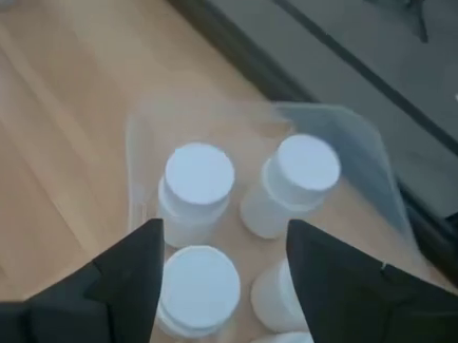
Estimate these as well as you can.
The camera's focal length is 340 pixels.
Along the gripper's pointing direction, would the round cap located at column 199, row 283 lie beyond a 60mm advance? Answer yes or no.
no
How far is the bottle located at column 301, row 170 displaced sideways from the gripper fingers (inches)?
right by 1.8
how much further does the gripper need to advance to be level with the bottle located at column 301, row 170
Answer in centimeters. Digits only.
7.4
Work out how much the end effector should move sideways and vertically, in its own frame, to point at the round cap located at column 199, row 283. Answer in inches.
left by 0.3 / down by 1.4
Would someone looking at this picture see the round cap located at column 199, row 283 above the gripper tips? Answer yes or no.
no
